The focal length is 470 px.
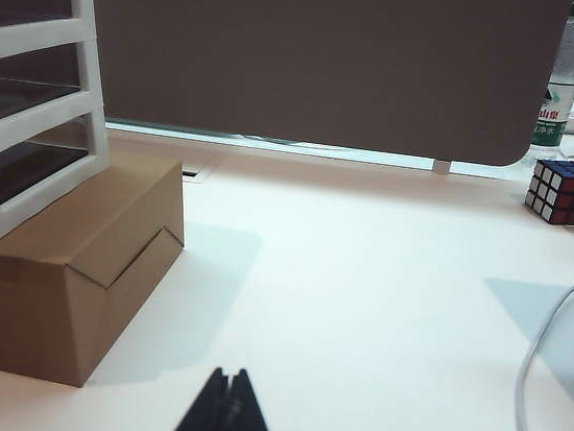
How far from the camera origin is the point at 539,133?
0.759 meters

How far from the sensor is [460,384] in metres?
0.328

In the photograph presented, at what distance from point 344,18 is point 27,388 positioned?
518 mm

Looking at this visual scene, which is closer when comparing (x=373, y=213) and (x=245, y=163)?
(x=373, y=213)

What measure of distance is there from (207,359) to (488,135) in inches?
19.38

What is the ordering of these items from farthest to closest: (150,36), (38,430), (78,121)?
(150,36) → (78,121) → (38,430)

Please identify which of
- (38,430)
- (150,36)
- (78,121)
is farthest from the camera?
(150,36)

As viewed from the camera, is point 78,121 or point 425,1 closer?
point 78,121

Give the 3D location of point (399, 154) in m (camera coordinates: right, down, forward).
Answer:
(0.166, -0.090, 0.706)

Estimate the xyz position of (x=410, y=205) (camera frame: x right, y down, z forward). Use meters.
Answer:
(0.149, -0.013, 0.577)

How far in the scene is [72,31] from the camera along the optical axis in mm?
307

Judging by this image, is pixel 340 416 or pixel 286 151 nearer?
pixel 340 416

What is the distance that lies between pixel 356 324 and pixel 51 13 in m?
0.306

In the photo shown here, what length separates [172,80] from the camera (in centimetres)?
66.8

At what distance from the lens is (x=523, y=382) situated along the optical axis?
0.334 m

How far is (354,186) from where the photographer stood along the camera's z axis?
2.008ft

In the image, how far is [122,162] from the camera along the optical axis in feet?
1.268

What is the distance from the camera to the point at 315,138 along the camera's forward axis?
67.6 centimetres

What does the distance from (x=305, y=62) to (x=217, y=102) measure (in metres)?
0.139

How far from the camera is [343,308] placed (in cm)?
38.9

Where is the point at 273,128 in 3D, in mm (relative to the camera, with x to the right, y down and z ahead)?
(-19, -125, 679)

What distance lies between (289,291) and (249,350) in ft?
0.252

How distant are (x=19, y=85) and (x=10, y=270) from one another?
0.123m
